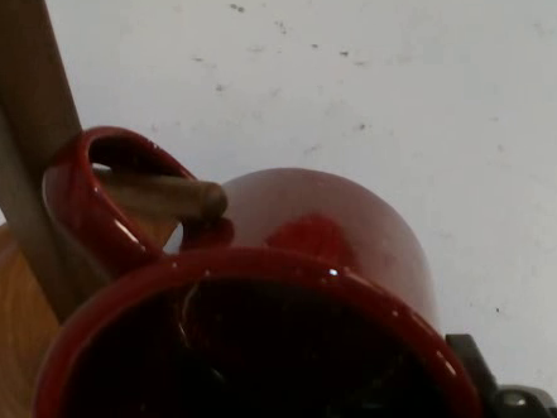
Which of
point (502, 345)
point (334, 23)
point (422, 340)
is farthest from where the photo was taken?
point (334, 23)

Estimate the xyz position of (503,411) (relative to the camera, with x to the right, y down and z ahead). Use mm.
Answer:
(39, 35, 131)

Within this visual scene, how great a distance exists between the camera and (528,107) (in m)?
0.436

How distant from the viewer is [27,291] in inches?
13.83

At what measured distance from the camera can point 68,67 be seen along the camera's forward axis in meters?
0.430

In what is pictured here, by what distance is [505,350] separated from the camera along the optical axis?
0.356 metres

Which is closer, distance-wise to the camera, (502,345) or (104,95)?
(502,345)

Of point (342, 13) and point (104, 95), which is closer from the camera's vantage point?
point (104, 95)

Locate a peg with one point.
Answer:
[169,196]

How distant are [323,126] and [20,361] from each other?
0.196m

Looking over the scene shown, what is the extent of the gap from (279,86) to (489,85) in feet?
0.399

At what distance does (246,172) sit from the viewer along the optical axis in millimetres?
401

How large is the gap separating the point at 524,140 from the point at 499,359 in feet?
0.436

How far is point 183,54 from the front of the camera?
1.441 feet

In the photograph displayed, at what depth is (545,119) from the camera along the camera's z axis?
17.02 inches

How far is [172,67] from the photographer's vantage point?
1.425 ft

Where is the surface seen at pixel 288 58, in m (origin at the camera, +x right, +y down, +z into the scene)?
(0.006, -0.086, 0.443)

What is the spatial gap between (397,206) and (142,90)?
15.3 cm
